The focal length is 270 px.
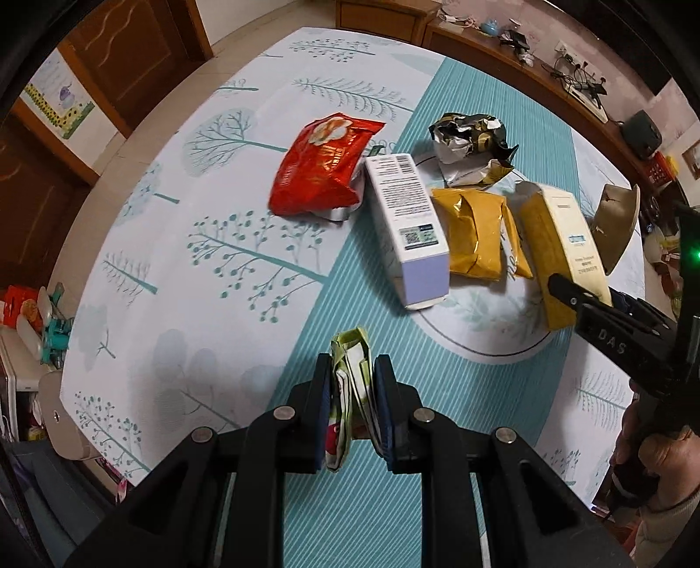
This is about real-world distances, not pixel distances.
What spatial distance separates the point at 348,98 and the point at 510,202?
198mm

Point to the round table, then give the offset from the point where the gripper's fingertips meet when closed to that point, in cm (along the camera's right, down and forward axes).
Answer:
[245,131], offset (-10.4, -20.1, 9.0)

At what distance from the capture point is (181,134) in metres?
0.221

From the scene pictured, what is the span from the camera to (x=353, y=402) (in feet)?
0.345

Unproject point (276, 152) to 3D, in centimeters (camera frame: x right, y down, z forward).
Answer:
(-6.6, -13.0, 21.5)

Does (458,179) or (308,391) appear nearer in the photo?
(308,391)

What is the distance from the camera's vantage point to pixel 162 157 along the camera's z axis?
215 mm

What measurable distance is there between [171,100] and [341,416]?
0.429 m

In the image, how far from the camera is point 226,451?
62 mm

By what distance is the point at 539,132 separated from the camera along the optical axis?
24.2cm

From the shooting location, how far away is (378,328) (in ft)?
0.614

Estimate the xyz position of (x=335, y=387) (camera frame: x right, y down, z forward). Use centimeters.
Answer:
(-0.5, 3.7, 10.5)

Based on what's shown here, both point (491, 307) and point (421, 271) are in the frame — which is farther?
point (491, 307)

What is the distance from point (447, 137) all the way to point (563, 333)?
0.664ft

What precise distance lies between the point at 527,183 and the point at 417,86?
0.580ft

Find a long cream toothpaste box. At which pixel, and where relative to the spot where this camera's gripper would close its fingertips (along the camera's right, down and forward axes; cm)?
(562, 253), offset (17.1, -6.9, 3.3)

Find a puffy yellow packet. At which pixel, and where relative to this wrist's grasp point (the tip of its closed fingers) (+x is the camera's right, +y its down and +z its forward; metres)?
(477, 233), offset (0.091, -0.078, 0.041)

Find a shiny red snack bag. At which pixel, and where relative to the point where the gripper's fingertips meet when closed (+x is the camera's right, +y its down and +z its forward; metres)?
(322, 168), offset (-0.019, -0.124, 0.044)

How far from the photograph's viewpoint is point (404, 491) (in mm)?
163

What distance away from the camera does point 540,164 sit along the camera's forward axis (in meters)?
0.228
